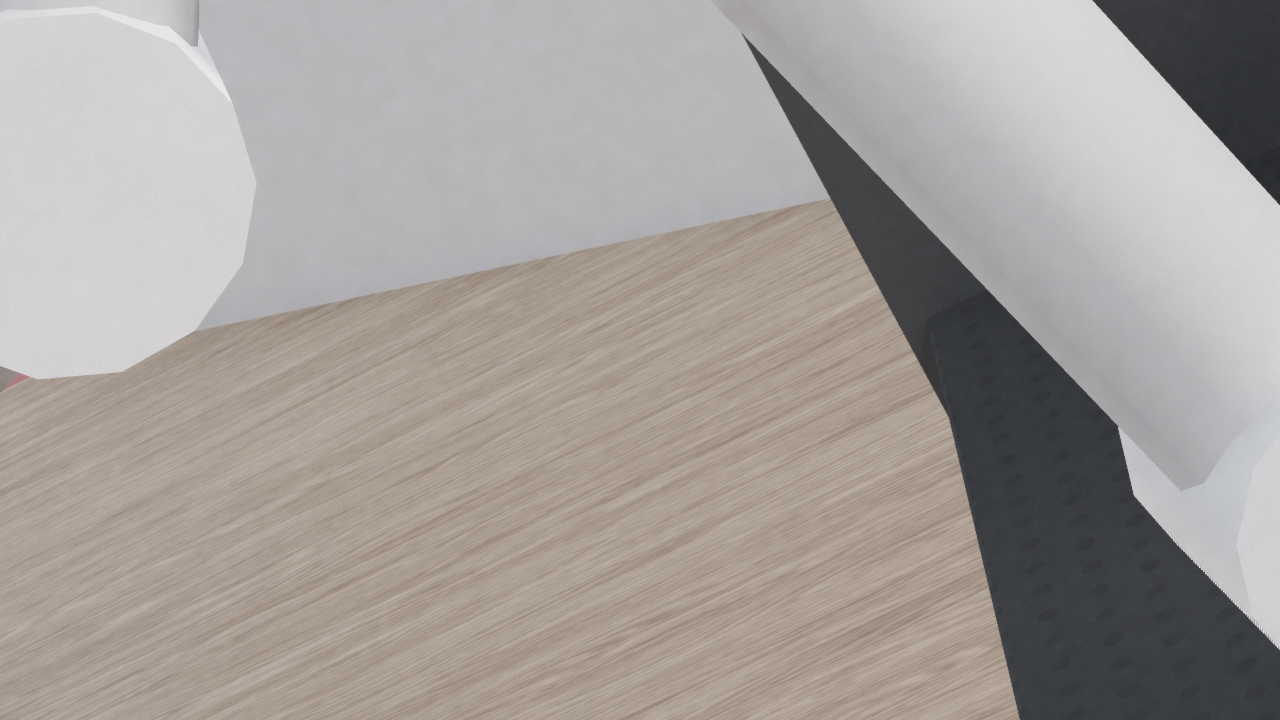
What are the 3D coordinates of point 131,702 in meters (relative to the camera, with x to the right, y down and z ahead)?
(-0.524, 0.353, 4.341)

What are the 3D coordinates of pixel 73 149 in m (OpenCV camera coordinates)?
(-0.115, -0.043, 0.855)

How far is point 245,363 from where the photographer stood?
512.1 cm

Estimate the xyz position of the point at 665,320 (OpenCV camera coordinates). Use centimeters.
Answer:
(2.8, -4.3, 454.1)

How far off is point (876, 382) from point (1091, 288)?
322.0 centimetres

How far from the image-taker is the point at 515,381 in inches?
181.30

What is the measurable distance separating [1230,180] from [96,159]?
241 mm

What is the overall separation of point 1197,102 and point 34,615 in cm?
322.6

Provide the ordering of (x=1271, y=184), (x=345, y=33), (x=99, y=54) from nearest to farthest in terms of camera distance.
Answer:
1. (x=99, y=54)
2. (x=1271, y=184)
3. (x=345, y=33)

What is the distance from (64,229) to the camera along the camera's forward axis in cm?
86.0

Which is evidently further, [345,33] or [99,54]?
[345,33]

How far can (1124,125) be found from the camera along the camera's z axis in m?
0.882

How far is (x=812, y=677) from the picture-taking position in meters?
3.616

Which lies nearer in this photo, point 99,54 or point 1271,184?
point 99,54

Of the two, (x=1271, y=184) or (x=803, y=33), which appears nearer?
(x=803, y=33)

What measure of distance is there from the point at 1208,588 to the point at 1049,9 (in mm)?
512

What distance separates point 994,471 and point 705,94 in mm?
3131

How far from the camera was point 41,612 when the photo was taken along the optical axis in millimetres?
4709

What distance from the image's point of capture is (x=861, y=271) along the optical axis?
4383 mm

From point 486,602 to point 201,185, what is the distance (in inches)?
128.31

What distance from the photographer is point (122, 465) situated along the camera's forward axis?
5.015 meters

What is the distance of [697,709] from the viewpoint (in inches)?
144.58

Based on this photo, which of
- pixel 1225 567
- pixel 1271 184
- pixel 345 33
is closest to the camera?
pixel 1225 567
